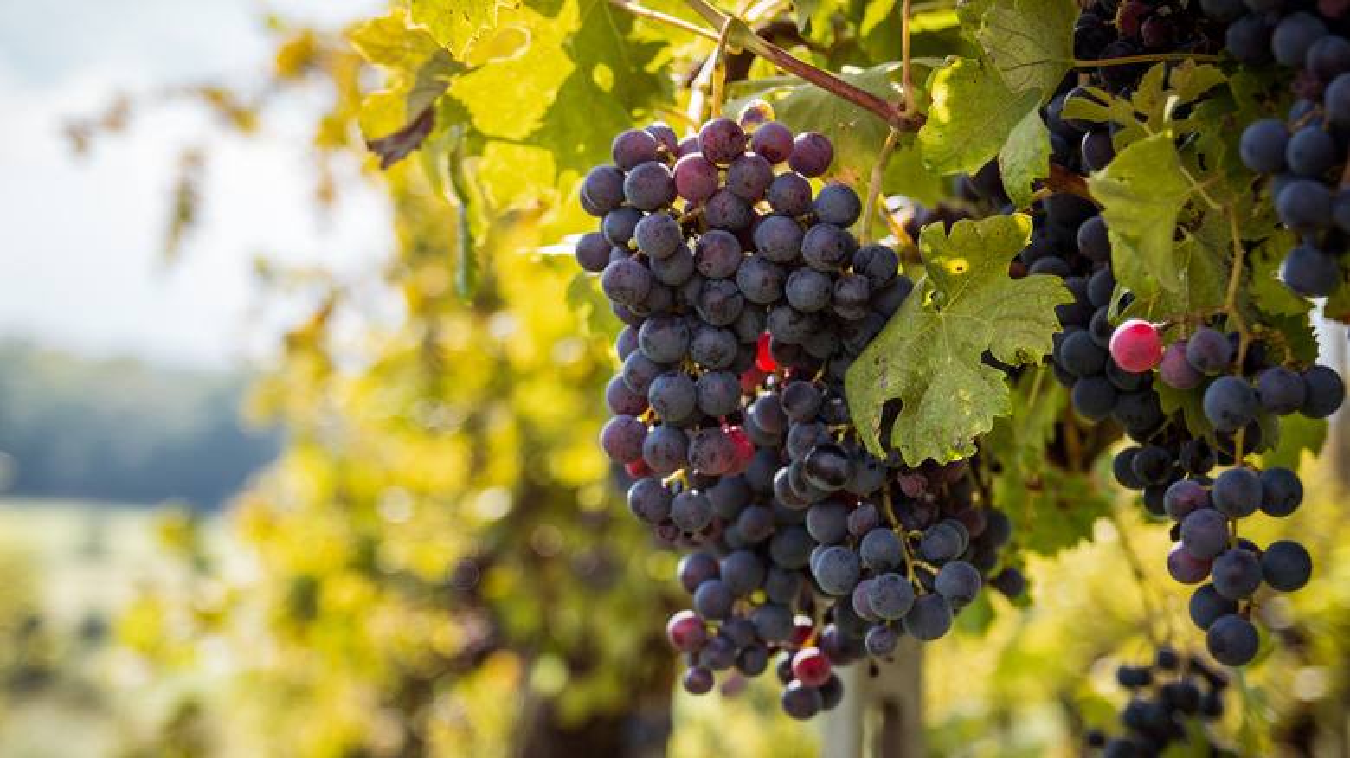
**Question:** Work out how far point 523,144 is from the camera's viewpoint. I need it in centimetres. No need to be exact.
**Answer:** 50 cm.

**Question:** Work out how far the ripe grape bunch @ 769,409 is from the camera's viewpoint. I need it in centimetres. No need to be exact.
**Answer:** 41 cm.

**Question:** Work out how far the green leaf @ 956,341 is from the camera's viewpoint. I need it in centimetres. No need to be exact.
**Answer:** 37 cm.

**Question:** Work out how far point 909,334 is from the camera's viewpoint. I need it in centimetres. No need to be exact.
**Answer:** 36 cm.

**Question:** Work out how far point 720,281 is from the camera's viewpoint. I need it in centimetres. No need to be exact.
**Answer:** 37 cm.

